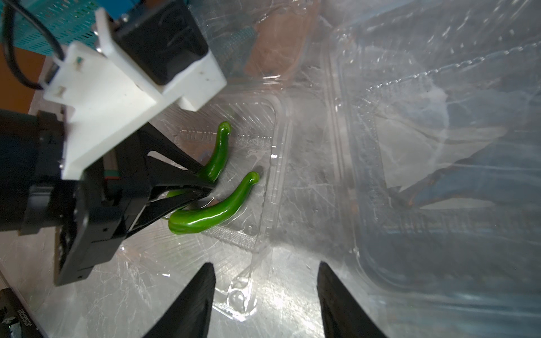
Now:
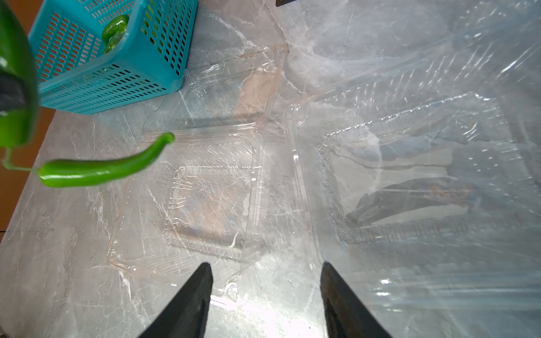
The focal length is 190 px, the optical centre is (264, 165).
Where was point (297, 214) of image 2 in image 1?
[322, 189]
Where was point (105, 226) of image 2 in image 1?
hidden
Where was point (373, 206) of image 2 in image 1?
[430, 184]
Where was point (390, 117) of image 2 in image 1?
[470, 63]
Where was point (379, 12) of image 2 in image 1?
out of view
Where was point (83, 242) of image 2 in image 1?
hidden
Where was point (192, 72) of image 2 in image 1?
[197, 10]
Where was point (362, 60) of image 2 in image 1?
out of view
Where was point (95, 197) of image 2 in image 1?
hidden
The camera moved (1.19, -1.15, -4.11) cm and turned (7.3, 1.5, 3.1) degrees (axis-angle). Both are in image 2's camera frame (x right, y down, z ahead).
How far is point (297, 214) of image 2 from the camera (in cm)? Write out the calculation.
Same point in image 1: (322, 189)
Lens distortion: small
Corrected for the turn = (322, 189) rotated by (-7.3, -1.5, -3.1) degrees = (320, 211)
Disparity in x = 320 - 297 = 23 px
Pixels from centre = 320 - 264 = 56 px
Depth = (focal length × move right - pixels from centre × move ahead) / disparity = (190 × 1.19 - 56 × (-4.11)) / 23 = (226.1 - (-230.16)) / 23 = 456.26 / 23 = 19.8 cm
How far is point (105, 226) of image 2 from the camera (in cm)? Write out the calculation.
Same point in image 1: hidden, so can't triangulate
Estimated depth ≈ 30.3 cm
